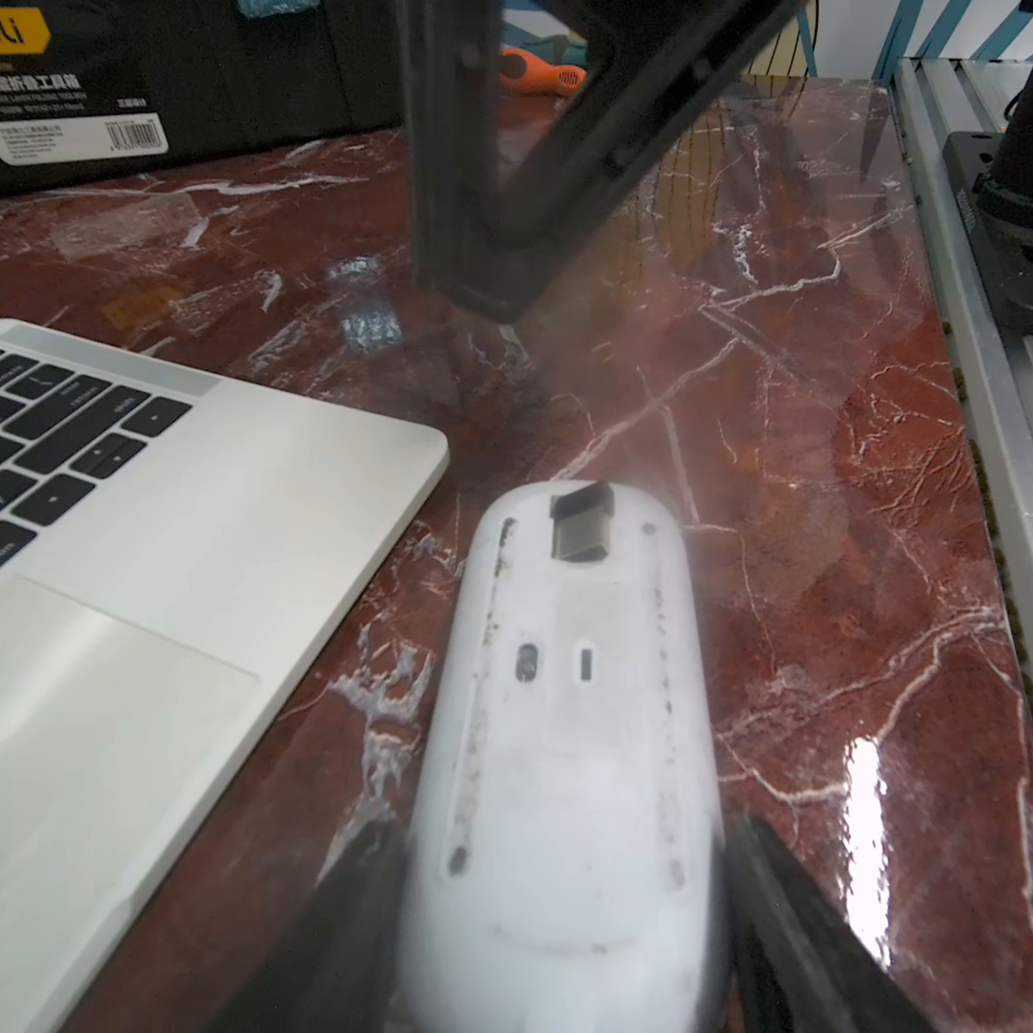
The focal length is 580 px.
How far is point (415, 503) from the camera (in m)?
0.164
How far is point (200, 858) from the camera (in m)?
0.115
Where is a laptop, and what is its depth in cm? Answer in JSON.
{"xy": [65, 543], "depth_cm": 15.8}
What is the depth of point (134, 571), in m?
0.151
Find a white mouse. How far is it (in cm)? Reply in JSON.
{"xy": [565, 930], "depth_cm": 8.1}
